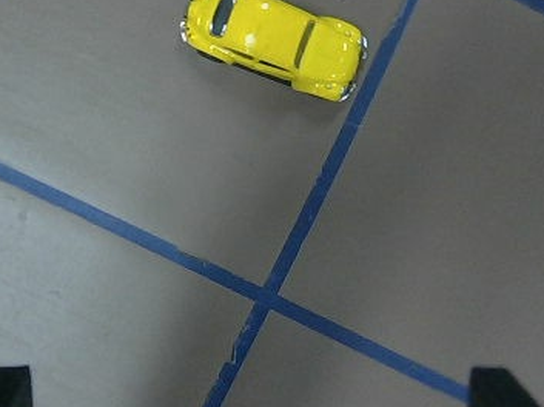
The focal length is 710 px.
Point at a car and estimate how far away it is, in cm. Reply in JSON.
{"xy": [241, 26], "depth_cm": 41.0}
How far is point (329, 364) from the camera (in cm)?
45.1
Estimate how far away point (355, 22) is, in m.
0.446
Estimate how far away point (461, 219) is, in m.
0.449
